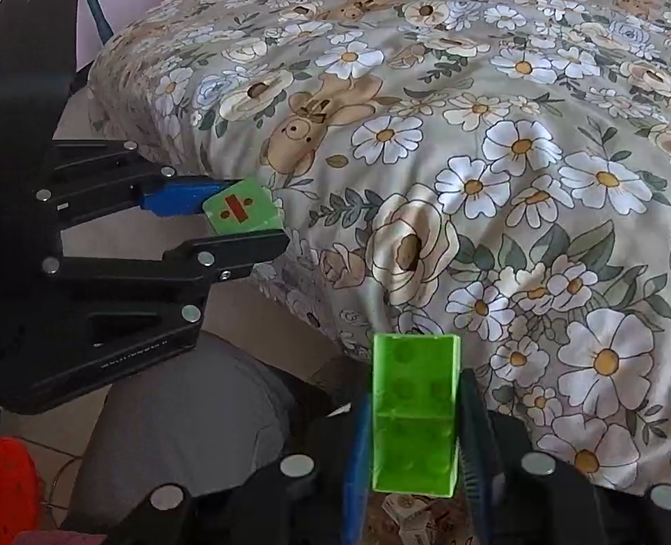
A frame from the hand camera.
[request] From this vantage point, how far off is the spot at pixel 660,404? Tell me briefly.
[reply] From the viewpoint of this photo, the spot at pixel 660,404 is 21.4 cm away.
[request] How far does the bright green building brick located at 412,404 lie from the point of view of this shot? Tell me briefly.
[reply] The bright green building brick located at 412,404 lies at roughly 10.8 cm from the camera.
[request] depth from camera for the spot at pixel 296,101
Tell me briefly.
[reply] The estimated depth of the spot at pixel 296,101 from the camera is 43.9 cm.
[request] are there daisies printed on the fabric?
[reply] yes, the fabric has white daisies with yellow centers all over it.
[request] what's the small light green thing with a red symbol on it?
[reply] it's a small block with a red division sign on it.
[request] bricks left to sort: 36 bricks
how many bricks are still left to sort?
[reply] there are 36 bricks left to sort.
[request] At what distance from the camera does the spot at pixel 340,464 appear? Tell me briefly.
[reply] From the viewpoint of this photo, the spot at pixel 340,464 is 8.1 cm away.
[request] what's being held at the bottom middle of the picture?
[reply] it's a bright green toy building brick held between the gripper's jaws.
